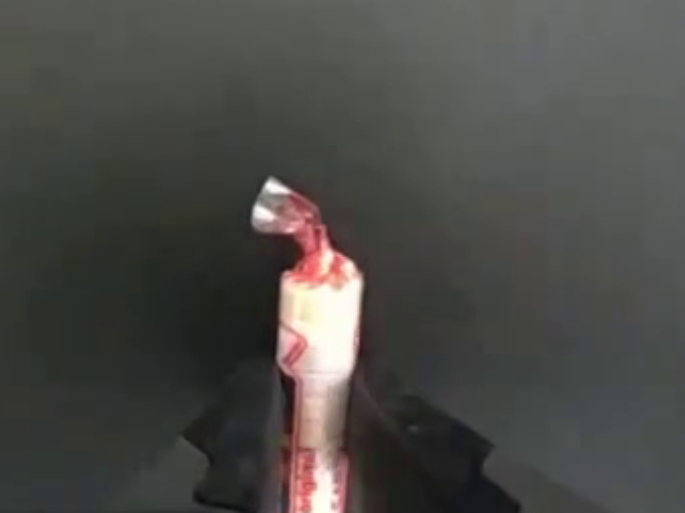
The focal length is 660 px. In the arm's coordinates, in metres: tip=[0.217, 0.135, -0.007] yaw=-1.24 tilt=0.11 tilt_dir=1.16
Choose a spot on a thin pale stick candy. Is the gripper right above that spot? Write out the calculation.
Thin pale stick candy: pixel (316, 334)
Spot straight below the gripper: (322, 378)
Offset right in the image ≈ -0.002 m
Offset up in the image ≈ 0.013 m
Image right, in the arm's axes = (cos(yaw), sin(yaw)) = (cos(-1.24), sin(-1.24)) = (0.325, -0.946)
Image up, in the arm's axes = (-sin(yaw), cos(yaw)) = (0.946, 0.325)
Move = offset right * image right + offset up * image up = -0.002 * (0.325, -0.946) + 0.013 * (0.946, 0.325) = (0.012, 0.006) m
Target = tip + move = (0.217, 0.135) + (0.012, 0.006) = (0.229, 0.141) m
Distance to move = sqrt(0.012^2 + 0.006^2) = 0.013 m
Lined up (within 0.02 m)? 0.013 < 0.02, so yes
